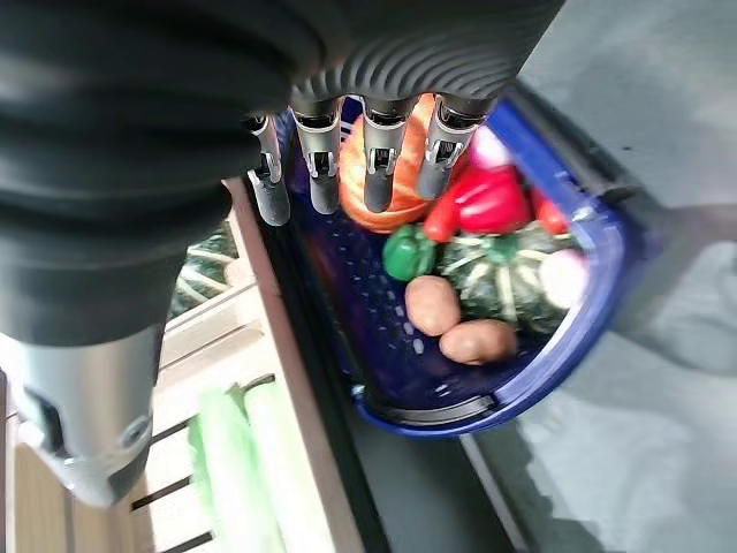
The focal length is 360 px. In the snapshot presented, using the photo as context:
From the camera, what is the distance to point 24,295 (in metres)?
0.053

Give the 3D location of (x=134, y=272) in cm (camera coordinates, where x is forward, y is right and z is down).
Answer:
(5.9, -3.5, -0.4)

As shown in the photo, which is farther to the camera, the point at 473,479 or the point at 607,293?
the point at 473,479

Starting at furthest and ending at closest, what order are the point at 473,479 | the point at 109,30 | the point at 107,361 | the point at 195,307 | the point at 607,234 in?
the point at 473,479
the point at 195,307
the point at 607,234
the point at 107,361
the point at 109,30

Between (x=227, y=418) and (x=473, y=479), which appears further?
(x=473, y=479)

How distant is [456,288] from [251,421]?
340 mm

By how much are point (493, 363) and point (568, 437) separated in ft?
0.966

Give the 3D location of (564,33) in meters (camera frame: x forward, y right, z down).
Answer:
(0.590, 0.338, -0.419)

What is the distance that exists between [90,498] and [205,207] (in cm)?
7.2

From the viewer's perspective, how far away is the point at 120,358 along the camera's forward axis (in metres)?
0.066

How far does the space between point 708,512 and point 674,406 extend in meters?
0.151

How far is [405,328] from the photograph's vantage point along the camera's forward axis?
532 millimetres

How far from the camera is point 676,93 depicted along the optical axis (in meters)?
0.496

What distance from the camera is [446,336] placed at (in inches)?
20.25

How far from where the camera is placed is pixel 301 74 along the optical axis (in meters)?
0.067

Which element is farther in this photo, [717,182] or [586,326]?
[717,182]

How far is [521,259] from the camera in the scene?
19.44 inches

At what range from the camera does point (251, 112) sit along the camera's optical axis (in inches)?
2.44

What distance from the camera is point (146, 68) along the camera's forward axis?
45 millimetres

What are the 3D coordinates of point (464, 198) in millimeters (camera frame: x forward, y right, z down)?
(463, 139, -121)

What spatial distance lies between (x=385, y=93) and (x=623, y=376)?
0.659m

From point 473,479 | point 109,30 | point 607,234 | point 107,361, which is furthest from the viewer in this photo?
point 473,479

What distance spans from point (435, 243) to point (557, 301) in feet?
0.573
